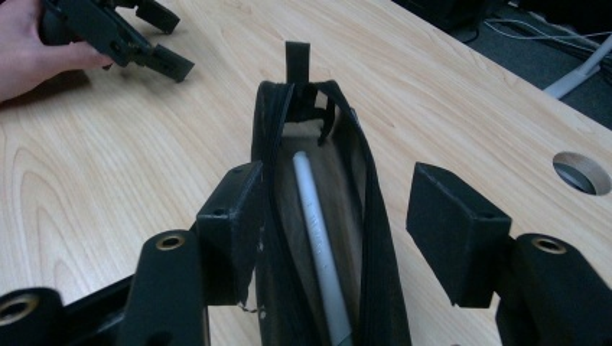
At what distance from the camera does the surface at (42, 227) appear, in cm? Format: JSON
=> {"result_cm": 21.8}
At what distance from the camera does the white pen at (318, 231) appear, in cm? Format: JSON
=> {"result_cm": 22.1}
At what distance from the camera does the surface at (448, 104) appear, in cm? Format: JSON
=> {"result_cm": 33.0}
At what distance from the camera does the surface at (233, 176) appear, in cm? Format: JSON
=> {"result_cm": 9.1}
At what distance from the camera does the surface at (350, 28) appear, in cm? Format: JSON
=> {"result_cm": 40.5}
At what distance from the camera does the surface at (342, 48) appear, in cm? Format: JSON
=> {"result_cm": 37.6}
